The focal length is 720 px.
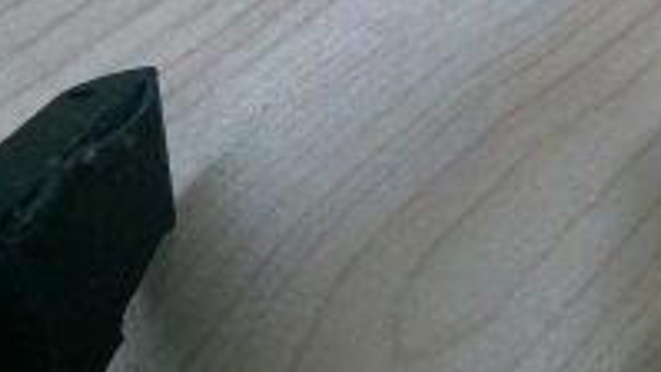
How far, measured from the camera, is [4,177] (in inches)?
2.66

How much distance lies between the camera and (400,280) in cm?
9.9

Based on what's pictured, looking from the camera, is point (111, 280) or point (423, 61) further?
point (423, 61)

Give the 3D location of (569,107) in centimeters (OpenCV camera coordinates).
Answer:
(3.6, -1.2, 10.6)

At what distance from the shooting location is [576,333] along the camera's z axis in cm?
9.4

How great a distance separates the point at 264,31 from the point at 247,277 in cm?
3.9

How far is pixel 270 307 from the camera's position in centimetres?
9.9

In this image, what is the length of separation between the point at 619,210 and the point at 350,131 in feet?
0.133

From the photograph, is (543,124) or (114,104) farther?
(543,124)

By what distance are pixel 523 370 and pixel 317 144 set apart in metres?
0.042

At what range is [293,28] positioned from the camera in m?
0.114

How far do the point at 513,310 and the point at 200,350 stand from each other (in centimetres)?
4.2

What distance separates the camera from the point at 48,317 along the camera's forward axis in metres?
0.066

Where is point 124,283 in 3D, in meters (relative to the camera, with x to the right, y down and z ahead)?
(-0.022, 0.010, 0.080)

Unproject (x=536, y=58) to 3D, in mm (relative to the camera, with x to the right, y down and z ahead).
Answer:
(32, -20, 109)

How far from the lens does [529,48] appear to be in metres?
0.110

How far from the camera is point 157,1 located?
0.118 metres

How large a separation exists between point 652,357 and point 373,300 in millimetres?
37

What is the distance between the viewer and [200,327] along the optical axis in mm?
99

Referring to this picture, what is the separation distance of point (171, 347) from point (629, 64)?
0.257 feet
